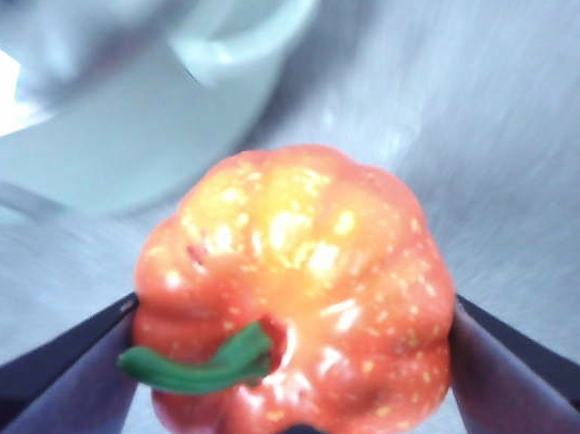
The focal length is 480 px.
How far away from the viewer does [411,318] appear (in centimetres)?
9.6

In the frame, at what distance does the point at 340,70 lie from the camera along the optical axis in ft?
0.999

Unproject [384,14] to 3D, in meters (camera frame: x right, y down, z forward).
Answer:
(0.060, -0.130, 0.306)

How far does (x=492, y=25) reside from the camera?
297 mm

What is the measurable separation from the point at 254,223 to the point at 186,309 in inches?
0.93

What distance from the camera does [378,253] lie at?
95 millimetres

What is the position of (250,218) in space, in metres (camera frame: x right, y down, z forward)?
(-0.008, 0.000, 0.099)

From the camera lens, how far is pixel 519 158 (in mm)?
282

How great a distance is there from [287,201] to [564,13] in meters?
0.284

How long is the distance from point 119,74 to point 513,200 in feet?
0.727

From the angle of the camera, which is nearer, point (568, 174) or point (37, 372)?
point (37, 372)

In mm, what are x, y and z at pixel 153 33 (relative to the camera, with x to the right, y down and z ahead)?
(-48, -64, 168)

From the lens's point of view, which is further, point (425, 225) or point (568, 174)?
point (568, 174)

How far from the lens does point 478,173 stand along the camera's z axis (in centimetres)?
28.4

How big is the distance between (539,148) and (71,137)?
0.249 meters

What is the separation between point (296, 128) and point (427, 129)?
0.262 feet

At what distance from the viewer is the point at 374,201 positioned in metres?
0.100

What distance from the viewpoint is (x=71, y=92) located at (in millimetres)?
167

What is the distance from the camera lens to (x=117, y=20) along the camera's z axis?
0.164 meters

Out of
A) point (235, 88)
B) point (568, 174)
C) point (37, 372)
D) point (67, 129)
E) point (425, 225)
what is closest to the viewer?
point (37, 372)

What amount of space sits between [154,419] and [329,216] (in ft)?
0.780

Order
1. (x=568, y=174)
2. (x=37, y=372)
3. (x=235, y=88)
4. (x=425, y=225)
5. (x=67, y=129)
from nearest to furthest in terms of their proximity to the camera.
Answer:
(x=37, y=372) < (x=425, y=225) < (x=67, y=129) < (x=235, y=88) < (x=568, y=174)

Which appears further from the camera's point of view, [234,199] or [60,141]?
[60,141]
